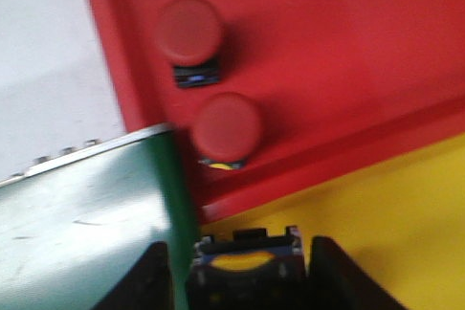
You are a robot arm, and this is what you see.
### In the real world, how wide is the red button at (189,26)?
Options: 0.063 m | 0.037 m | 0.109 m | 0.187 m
0.037 m

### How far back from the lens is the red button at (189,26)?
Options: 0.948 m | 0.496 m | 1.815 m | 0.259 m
0.259 m

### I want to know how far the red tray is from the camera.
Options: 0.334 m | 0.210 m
0.334 m

